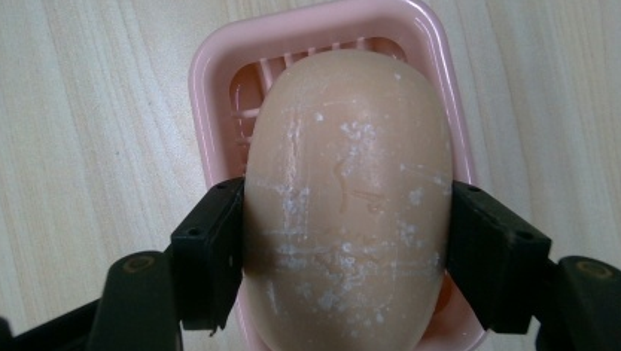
Prompt: distance from camera to the soap dish at (212, 79) in cm? Format: JSON
Response: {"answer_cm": 10.1}

Prompt: Say which is nearer to the lens: the spot at (75, 106) or the spot at (425, 321). Format: JSON
Response: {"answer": "spot at (425, 321)"}

Prompt: depth from camera for the spot at (240, 205)
In cm, please. Format: JSON
Response: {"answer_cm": 8.3}

Prompt: Tell me how much more distant the spot at (213, 95) is than the spot at (426, 234). In cm, please. Format: JSON
Response: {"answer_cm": 2.5}

Prompt: Looking at this photo, what's the depth of the spot at (463, 145) in cm? Format: JSON
Response: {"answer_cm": 9.8}

Prompt: Distance of the spot at (134, 57) from the lens in cm? Format: JSON
Response: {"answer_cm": 13.6}

Prompt: what's the real distance the spot at (134, 57) to the soap dish at (212, 79)
In cm, please. Format: JSON
Response: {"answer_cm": 5.9}

